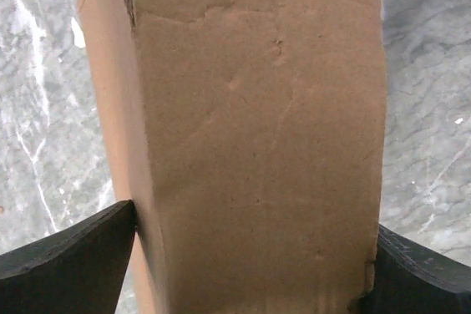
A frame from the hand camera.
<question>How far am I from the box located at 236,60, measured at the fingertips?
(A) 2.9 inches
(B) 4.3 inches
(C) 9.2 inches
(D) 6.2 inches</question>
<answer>A</answer>
